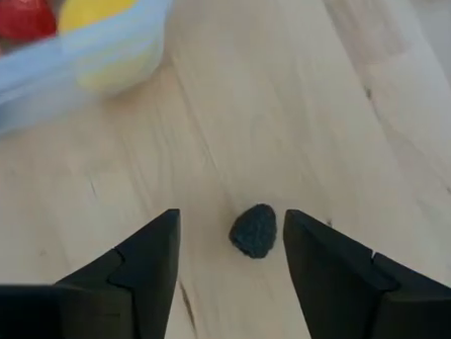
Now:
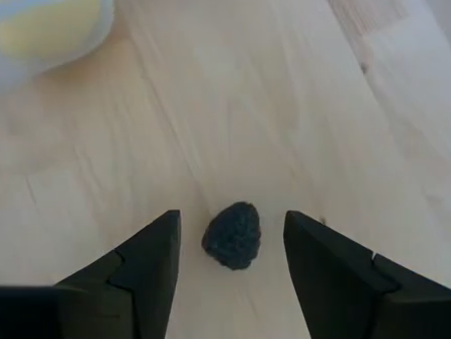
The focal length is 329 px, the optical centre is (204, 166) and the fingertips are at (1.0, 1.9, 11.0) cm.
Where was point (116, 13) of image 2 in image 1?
[164, 49]
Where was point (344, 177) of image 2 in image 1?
[348, 184]
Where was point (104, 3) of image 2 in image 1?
[156, 44]
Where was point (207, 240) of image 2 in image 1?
[233, 234]
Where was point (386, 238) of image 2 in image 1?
[384, 236]
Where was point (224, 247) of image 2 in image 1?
[247, 240]
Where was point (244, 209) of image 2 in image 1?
[263, 210]
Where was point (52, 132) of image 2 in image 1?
[109, 143]
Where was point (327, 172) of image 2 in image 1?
[334, 179]
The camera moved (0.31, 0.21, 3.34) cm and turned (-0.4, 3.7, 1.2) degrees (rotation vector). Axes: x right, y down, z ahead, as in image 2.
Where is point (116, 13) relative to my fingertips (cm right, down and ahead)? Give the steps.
Match in image 1: (164, 49)
Lens distortion: small
Without the rotation = (164, 49) rotated by (0.4, -3.7, -1.2) degrees = (140, 46)
Parallax in y = 46 - 13 = 33 px
Pixels from centre = 46 - 166 = -120 px
Depth = (focal length × move down - pixels from centre × move ahead) / parallax = (329 × 0.21 - (-120) × 3.34) / 33 = (69.09 - (-400.8)) / 33 = 469.89 / 33 = 14.2 cm
Right of the camera = (x - centre x) × depth / focal length = (116 - 204) × 14.2 / 329 = -3.8 cm
Down from the camera = (y - centre y) × depth / focal length = (13 - 166) × 14.2 / 329 = -6.6 cm
Offset = (right, down, depth) - fingertips = (-3.8, -6.6, 14.2) - (1.0, 1.9, 11.0) = (-4.8, -8.5, 3.2) cm
Would the fingertips close on that exact spot? no
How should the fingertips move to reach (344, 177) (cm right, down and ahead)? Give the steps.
Match in image 1: (348, 184)
Lens distortion: small
Without the rotation = (348, 184) rotated by (0.4, -3.7, -1.2) degrees = (324, 179)
Parallax in x = 324 - 344 = -20 px
Pixels from centre = 324 - 204 = 120 px
Depth = (focal length × move right - pixels from centre × move ahead) / parallax = (329 × 0.31 - 120 × 3.34) / (-20) = (101.99 - 400.8) / (-20) = -298.81 / (-20) = 14.9 cm
Right of the camera = (x - centre x) × depth / focal length = (344 - 204) × 14.9 / 329 = 6.3 cm
Down from the camera = (y - centre y) × depth / focal length = (177 - 166) × 14.9 / 329 = 0.5 cm
Offset = (right, down, depth) - fingertips = (6.3, 0.5, 14.9) - (1.0, 1.9, 11.0) = (5.3, -1.4, 3.9) cm
Would the fingertips close on that exact spot? no
